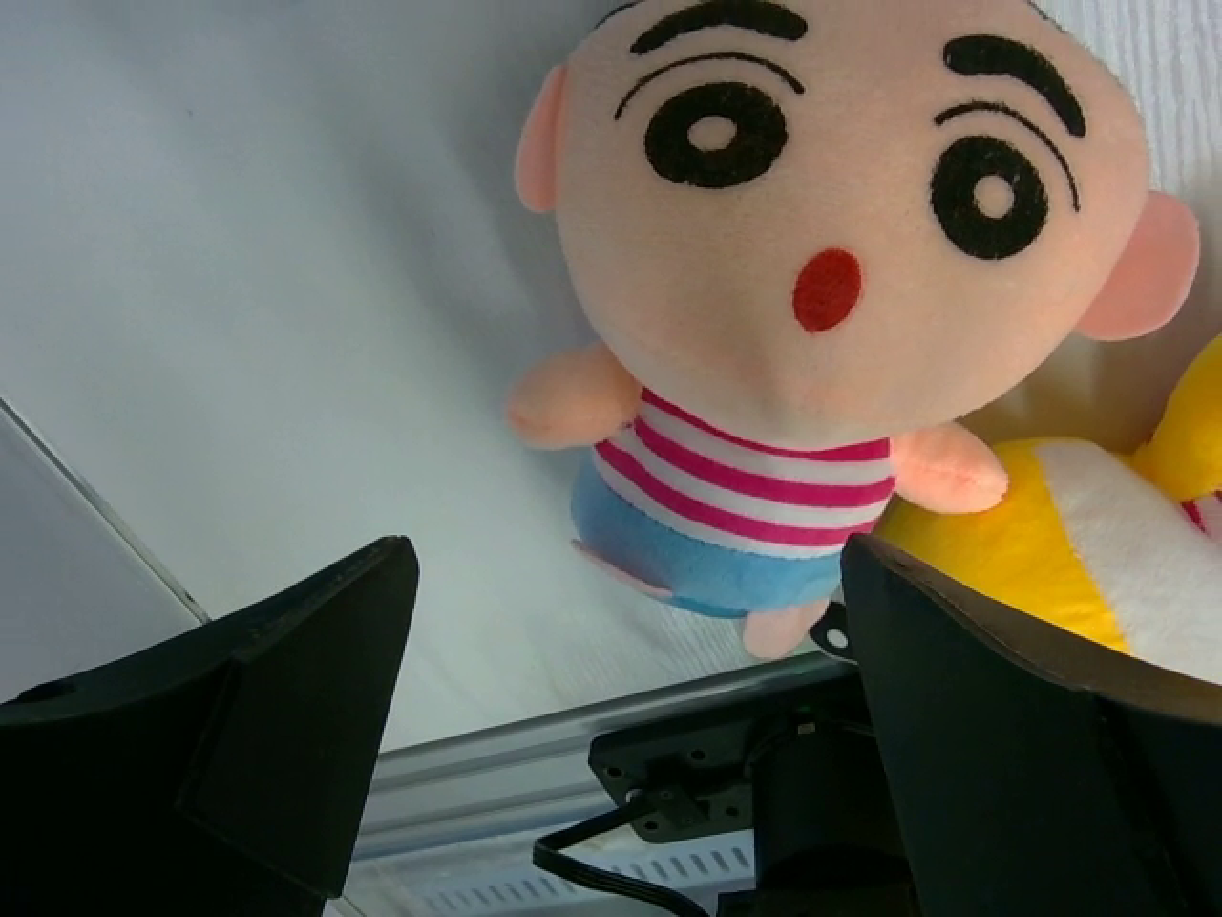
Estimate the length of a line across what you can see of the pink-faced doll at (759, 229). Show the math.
Physical size ≈ 10.7 cm
Endpoints: (571, 53), (958, 417)
Size in the image = √((958 − 571)² + (417 − 53)²) = 531 px
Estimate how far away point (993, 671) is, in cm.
8.6
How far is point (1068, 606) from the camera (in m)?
0.182
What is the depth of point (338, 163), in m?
0.220
